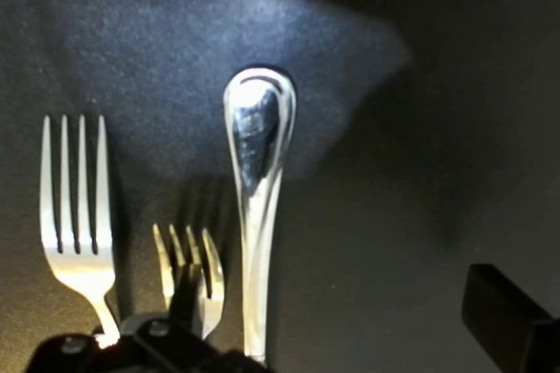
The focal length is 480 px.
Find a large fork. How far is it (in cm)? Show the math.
Pixel: (78, 254)
Endpoints: (41, 233), (110, 229)
Span in the image = √((110 − 41)² + (233 − 229)²) = 69 px
Real span ≈ 2.5 cm
Depth = focal length × real span ÷ span in the image = 480 × 2.5 ÷ 69 = 17.4 cm
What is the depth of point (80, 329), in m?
0.213
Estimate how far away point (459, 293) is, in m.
0.184
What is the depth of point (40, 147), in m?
0.173
